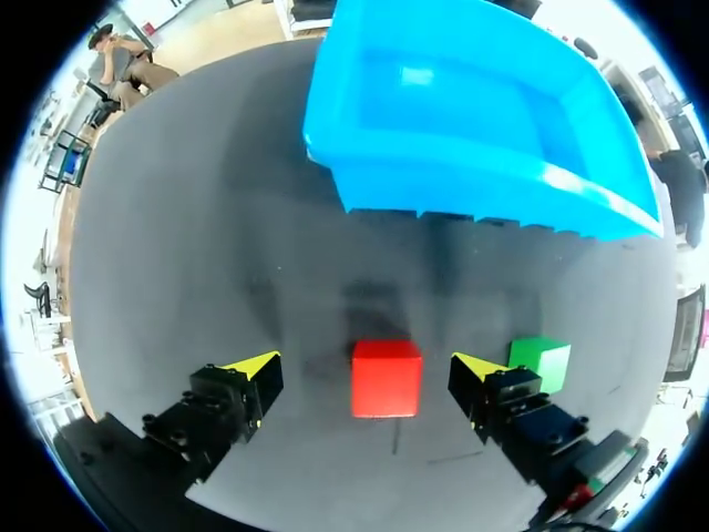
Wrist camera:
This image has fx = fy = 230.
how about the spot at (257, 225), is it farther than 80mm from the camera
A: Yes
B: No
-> A
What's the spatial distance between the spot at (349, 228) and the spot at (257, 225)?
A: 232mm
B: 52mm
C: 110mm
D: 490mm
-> B
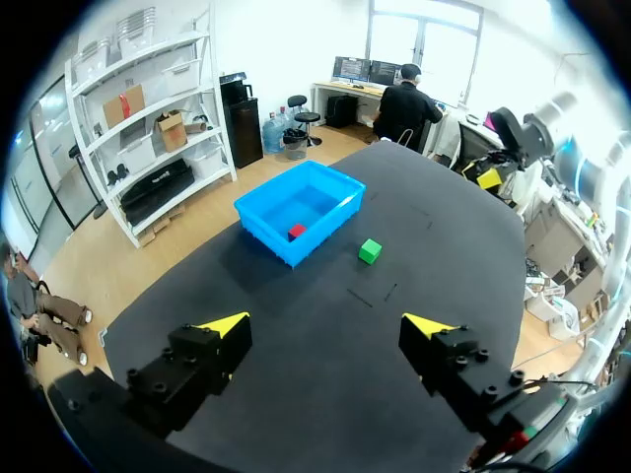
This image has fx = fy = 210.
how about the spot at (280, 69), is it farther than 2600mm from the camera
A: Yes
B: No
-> B
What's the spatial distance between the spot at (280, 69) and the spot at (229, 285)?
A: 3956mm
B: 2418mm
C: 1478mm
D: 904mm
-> B
